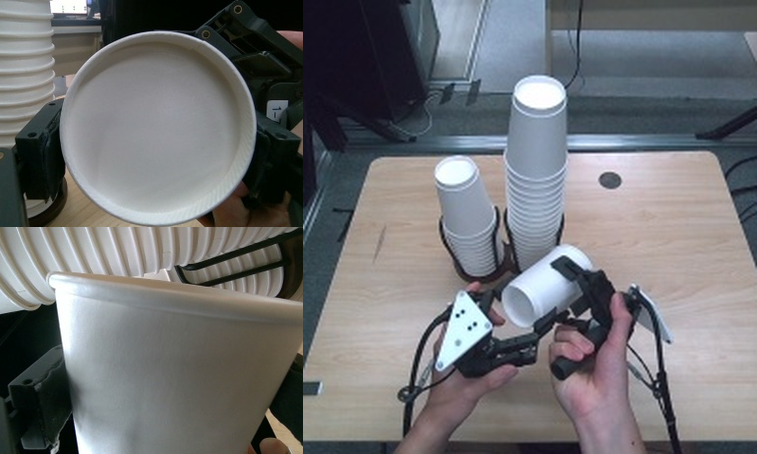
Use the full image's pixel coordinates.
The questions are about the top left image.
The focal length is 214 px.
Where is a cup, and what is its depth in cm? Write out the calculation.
Position in the image: (159, 129)
Edge pixels: (60, 128), (256, 128)
Size in the image = 256 - 60 = 196 px
Physical size ~ 7.0 cm
Distance from the camera = focal length * physical size / size in the image = 214 * 7.0 / 196 = 7.6 cm
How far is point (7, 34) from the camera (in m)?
0.159
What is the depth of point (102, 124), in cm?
8.5
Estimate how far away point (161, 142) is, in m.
0.084
